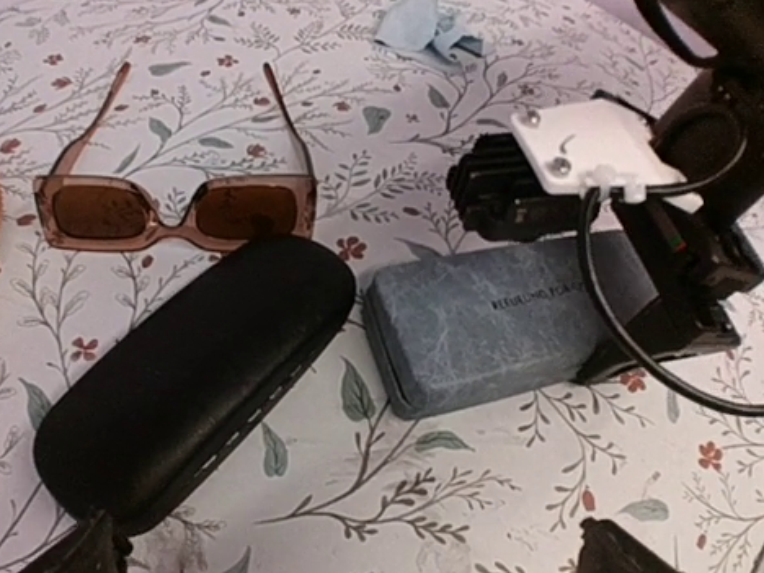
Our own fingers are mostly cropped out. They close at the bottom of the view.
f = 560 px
- Which direction along the image's vertical axis must the gripper shift to point at the light-blue cloth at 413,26?
- up
- Follow the gripper's pointing line: does it get within 2 inches of the black case at 152,418? Answer yes or no.
- no
- right of the claw: the grey-blue case at 487,325? Answer yes or no.
- yes
- How should I move, left or right, to get my gripper in line with the light-blue cloth?
- right
- remaining end effector advance to the grey-blue case at 487,325? A rough figure will do.
- ~5 inches
